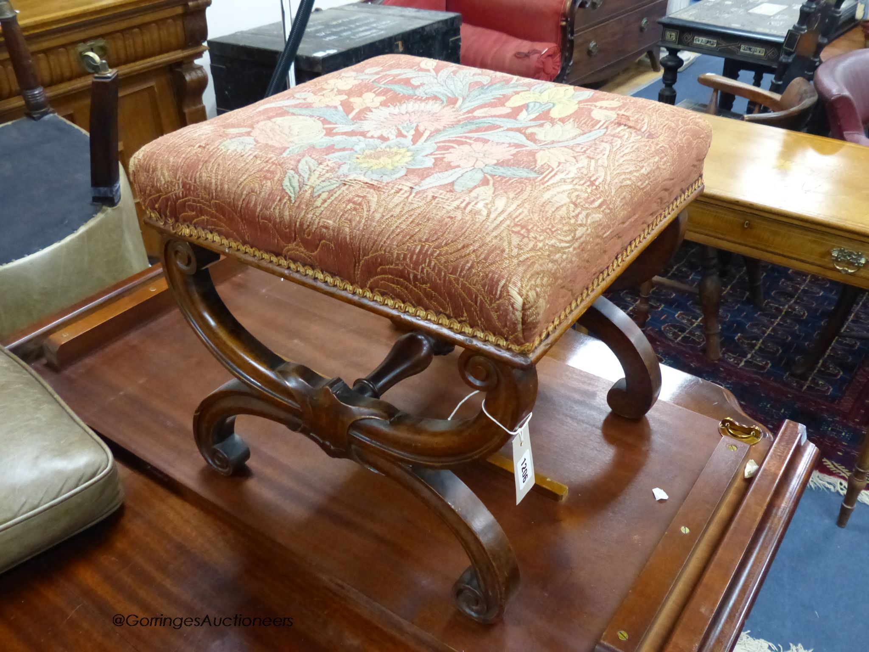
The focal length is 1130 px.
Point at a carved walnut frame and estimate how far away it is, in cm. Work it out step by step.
Location: (393, 426)
Opposite edges: (215, 391), (637, 417)
Span in the image = √((637 − 215)² + (417 − 391)²) = 423 px
True span ≈ 43.2 cm
Distance from the camera = focal length × true span / span in the image = 1130 × 43.2 / 423 = 115.4 cm
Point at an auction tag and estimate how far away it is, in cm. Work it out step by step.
Location: (522, 462)
Opposite edges: (521, 501), (525, 420)
Span in the image = √((525 − 521)² + (501 − 420)²) = 81 px
True span ≈ 8.0 cm
Distance from the camera = focal length × true span / span in the image = 1130 × 8.0 / 81 = 111.6 cm
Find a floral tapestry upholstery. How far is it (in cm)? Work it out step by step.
Location: (435, 189)
Opposite edges: (135, 181), (695, 194)
Span in the image = √((695 − 135)² + (194 − 181)²) = 560 px
True span ≈ 51.9 cm
Distance from the camera = focal length × true span / span in the image = 1130 × 51.9 / 560 = 104.7 cm
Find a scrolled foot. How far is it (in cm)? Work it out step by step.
Location: (470, 533)
Opposite edges: (363, 449), (507, 604)
Span in the image = √((507 − 363)² + (604 − 449)²) = 212 px
True span ≈ 20.4 cm
Distance from the camera = focal length × true span / span in the image = 1130 × 20.4 / 212 = 108.7 cm
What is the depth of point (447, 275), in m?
0.951
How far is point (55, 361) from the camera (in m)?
1.494
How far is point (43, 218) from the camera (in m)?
1.635
